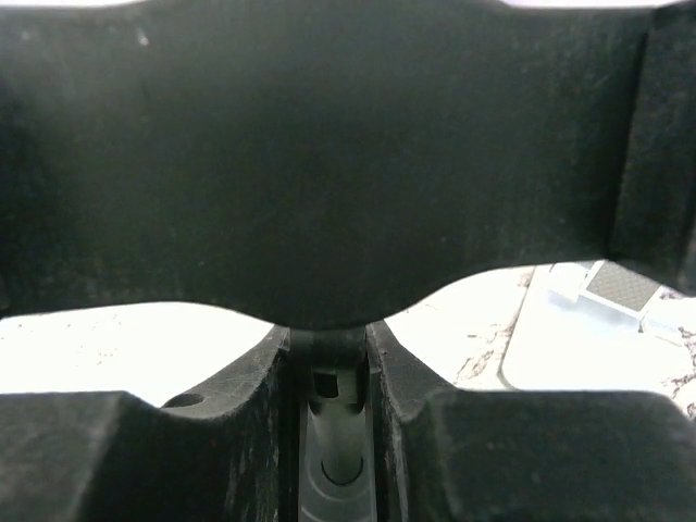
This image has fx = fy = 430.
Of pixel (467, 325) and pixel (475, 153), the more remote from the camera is pixel (467, 325).
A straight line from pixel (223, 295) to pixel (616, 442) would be five centimetres long.
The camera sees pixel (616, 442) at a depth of three centimetres.
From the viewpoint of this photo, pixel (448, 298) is twenty-seven centimetres away.
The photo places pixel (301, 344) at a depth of ten centimetres.
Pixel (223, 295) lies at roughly six centimetres from the camera.
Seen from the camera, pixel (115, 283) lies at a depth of six centimetres.
